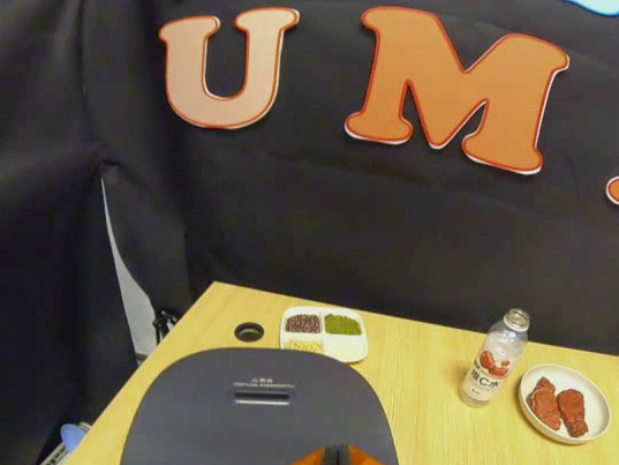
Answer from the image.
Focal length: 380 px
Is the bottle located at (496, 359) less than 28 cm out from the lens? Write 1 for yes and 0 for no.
0

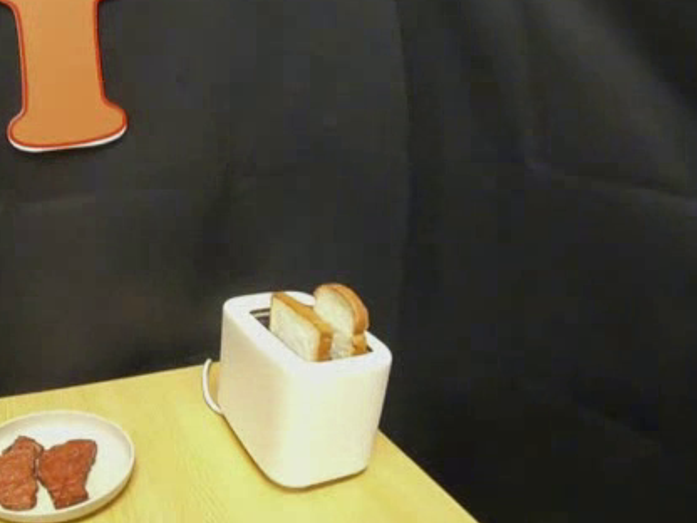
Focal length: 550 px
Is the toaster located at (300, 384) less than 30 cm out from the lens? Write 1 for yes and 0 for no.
0

